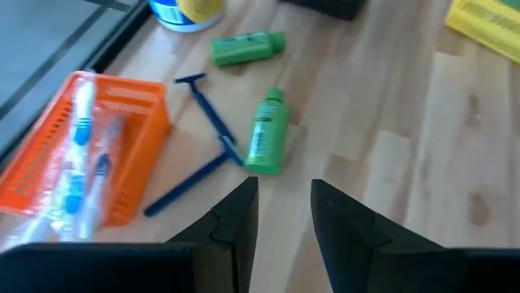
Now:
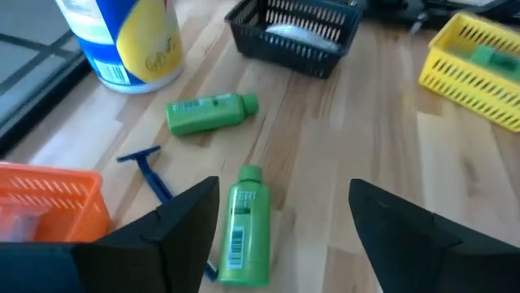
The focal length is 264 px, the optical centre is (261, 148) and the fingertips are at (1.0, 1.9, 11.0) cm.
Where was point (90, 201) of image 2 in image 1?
[157, 105]
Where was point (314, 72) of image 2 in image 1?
[340, 14]
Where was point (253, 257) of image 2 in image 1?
[271, 150]
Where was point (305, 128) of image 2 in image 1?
[324, 64]
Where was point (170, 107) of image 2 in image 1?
[213, 42]
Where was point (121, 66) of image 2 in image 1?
[176, 7]
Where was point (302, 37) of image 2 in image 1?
out of view
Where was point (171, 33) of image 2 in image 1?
out of view
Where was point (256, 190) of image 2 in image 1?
[277, 106]
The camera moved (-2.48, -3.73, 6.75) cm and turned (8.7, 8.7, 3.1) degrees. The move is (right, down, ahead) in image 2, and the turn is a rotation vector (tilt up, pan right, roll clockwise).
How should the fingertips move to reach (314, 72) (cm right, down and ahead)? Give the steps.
In image 1: (340, 14)
Lens distortion: small
Corrected for the turn = (340, 14) rotated by (-8.7, -8.7, -3.1) degrees = (289, 62)
Shift in x = 289 − 314 = -25 px
Pixels from centre = 289 − 261 = 28 px
Depth = (focal length × move right − pixels from centre × move ahead) ÷ shift = (264 × (-2.48) − 28 × 6.75) ÷ (-25) = (-654.72 − 189) ÷ (-25) = -843.72 ÷ (-25) = 33.7 cm
Right of the camera = (x − centre x) × depth ÷ focal length = (314 − 261) × 33.7 ÷ 264 = 6.8 cm
Down from the camera = (y − centre y) × depth ÷ focal length = (72 − 148) × 33.7 ÷ 264 = -9.7 cm
Offset = (right, down, depth) − fingertips = (6.8, -9.7, 33.7) − (1.0, 1.9, 11.0) = (5.8, -11.6, 22.7) cm
Between the fingers? no
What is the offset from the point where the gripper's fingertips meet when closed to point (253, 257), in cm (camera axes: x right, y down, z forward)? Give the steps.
In image 1: (271, 150)
Lens distortion: small
Corrected for the turn = (271, 150) rotated by (-8.7, -8.7, -3.1) degrees = (232, 191)
Shift in y = 191 − 257 = -66 px
Pixels from centre = 191 − 148 = 43 px
Depth = (focal length × move down − pixels from centre × move ahead) ÷ shift = (264 × (-3.73) − 43 × 6.75) ÷ (-66) = (-984.72 − 290.25) ÷ (-66) = -1274.97 ÷ (-66) = 19.3 cm
Right of the camera = (x − centre x) × depth ÷ focal length = (253 − 261) × 19.3 ÷ 264 = -0.6 cm
Down from the camera = (y − centre y) × depth ÷ focal length = (257 − 148) × 19.3 ÷ 264 = 8.0 cm
Offset = (right, down, depth) − fingertips = (-0.6, 8.0, 19.3) − (1.0, 1.9, 11.0) = (-1.6, 6.1, 8.3) cm
Between the fingers? no
